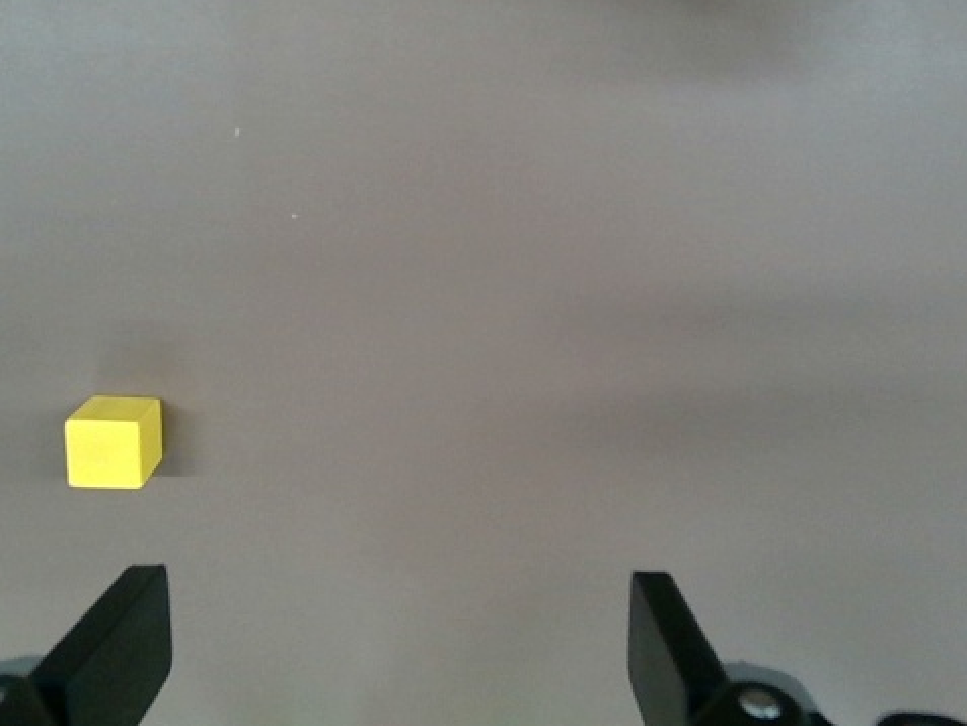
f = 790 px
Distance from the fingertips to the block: 16.9 inches.
